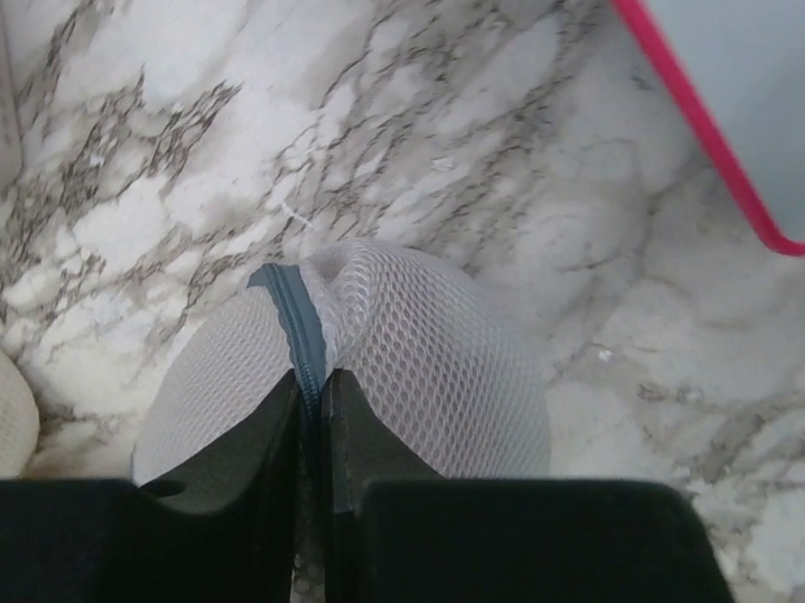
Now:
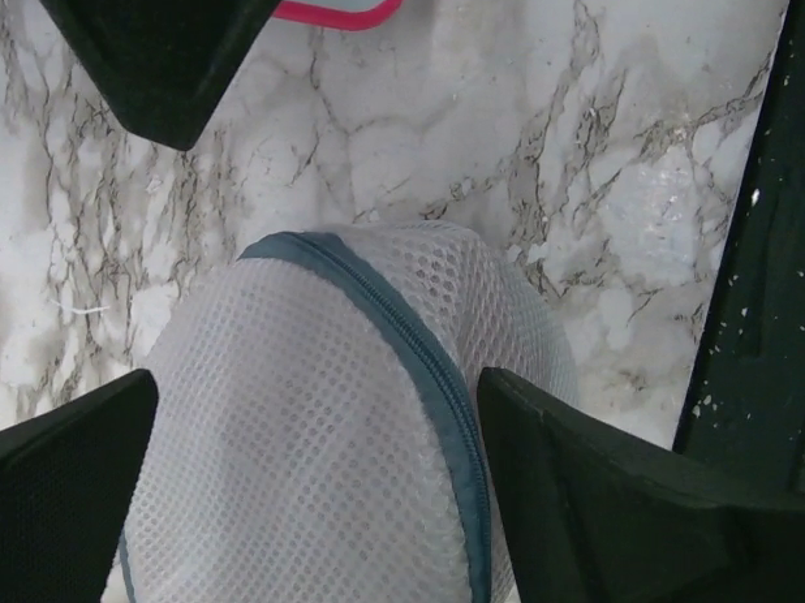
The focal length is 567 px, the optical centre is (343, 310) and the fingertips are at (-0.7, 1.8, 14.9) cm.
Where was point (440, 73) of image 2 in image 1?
[757, 295]
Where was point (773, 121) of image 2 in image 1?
out of view
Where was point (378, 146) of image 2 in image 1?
[657, 305]
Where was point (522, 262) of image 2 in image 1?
[682, 483]
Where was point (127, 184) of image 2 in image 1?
[419, 140]
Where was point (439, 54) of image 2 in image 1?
[770, 279]
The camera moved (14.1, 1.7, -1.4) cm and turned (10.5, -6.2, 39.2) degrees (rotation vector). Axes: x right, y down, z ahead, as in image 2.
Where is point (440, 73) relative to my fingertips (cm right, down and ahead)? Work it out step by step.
Match in image 1: (757, 295)
Lens distortion: small
With the camera's turn undone = (757, 295) rotated by (-10.5, 6.2, -39.2) degrees = (762, 101)
Disparity in x = 762 - 440 = 322 px
Pixels from centre = 762 - 343 = 419 px
Depth = (focal length × move right - pixels from centre × move ahead) / disparity = (567 × 14.1 - 419 × (-1.4)) / 322 = (7994.7 - (-586.6)) / 322 = 8581.3 / 322 = 26.6 cm
Right of the camera = (x - centre x) × depth / focal length = (440 - 343) × 26.6 / 567 = 4.6 cm
Down from the camera = (y - centre y) × depth / focal length = (73 - 310) × 26.6 / 567 = -11.1 cm
Offset = (right, down, depth) - fingertips = (4.6, -11.1, 26.6) - (-0.7, 1.8, 14.9) = (5.3, -12.9, 11.7) cm
Would the fingertips close on that exact spot? no
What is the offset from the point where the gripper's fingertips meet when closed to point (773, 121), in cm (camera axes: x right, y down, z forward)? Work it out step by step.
Match in image 1: out of view, so can't triangulate
Estimated depth ≈ 23.0 cm
Right of the camera ≈ 17.7 cm
Down from the camera ≈ -7.8 cm
Offset = (right, down, depth) - fingertips = (17.7, -7.8, 23.0) - (-0.7, 1.8, 14.9) = (18.4, -9.6, 8.1) cm
Would the fingertips close on that exact spot? no
